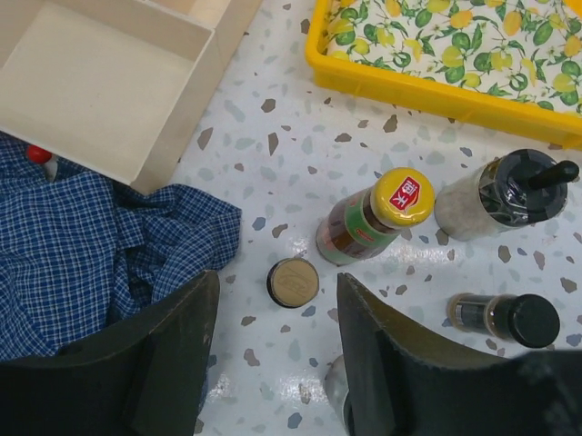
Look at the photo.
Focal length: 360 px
Input: For the next grasp on the lemon cloth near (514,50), shift left or shift right?
Output: Right.
Input: For the next grasp on the yellow cap, shift left or shift right?
Output: Right.
Input: For the next grasp on the yellow tray near (344,76), shift left or shift right?
Output: Right.
Input: For the next grasp on the little spice jar near (526,320), shift left or shift right?
Output: Right.
Input: For the next grasp on the yellow-capped sauce bottle, shift left or shift right?
Output: Right.
